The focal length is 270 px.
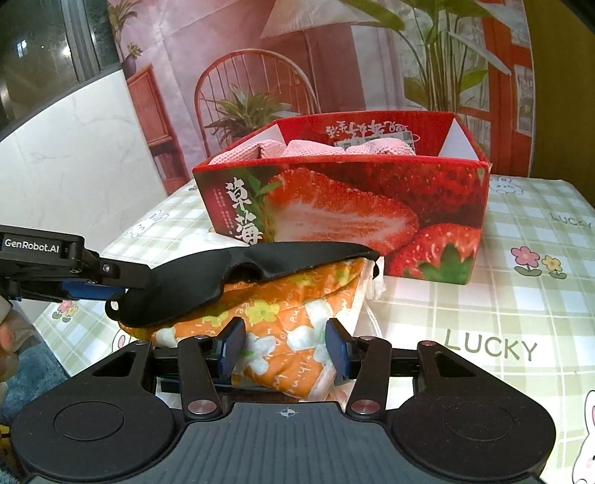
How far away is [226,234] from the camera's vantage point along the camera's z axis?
359 mm

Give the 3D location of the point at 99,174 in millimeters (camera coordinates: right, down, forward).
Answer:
(-815, -384, 996)

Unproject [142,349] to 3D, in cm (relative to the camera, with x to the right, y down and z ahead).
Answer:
(-4.8, 3.0, 8.2)

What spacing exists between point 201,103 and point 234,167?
64.9cm

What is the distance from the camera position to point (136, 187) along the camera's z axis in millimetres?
1124

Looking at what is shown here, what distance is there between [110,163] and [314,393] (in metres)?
1.287

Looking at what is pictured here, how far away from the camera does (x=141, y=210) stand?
1.176 metres

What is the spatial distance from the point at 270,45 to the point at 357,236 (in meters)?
0.586

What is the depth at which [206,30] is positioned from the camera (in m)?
0.563

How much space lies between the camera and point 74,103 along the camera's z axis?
80.0 centimetres

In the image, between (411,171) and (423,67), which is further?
(423,67)

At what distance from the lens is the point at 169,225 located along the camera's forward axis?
1.703 feet

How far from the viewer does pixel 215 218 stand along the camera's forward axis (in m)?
0.348

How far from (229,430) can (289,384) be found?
0.254 feet

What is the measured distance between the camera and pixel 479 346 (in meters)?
0.188

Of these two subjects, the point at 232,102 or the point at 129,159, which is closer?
the point at 232,102

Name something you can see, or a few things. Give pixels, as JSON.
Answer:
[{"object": "orange floral cloth", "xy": [283, 328]}, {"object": "table", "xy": [521, 305]}, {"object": "eye mask", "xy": [238, 276]}]

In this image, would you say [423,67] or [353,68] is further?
[353,68]
